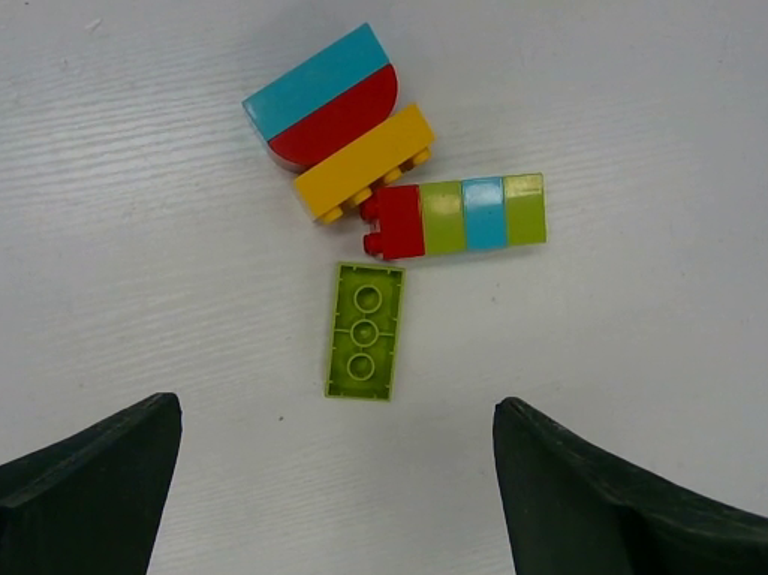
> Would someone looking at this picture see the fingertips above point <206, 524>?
Yes.
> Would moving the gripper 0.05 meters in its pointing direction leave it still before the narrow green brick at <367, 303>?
Yes.
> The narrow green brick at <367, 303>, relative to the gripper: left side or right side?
Right.
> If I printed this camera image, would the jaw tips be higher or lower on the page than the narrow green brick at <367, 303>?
Lower.
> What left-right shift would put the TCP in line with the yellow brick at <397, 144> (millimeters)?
Right 24 millimeters.
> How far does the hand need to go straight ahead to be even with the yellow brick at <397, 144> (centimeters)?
Roughly 14.4 centimeters.
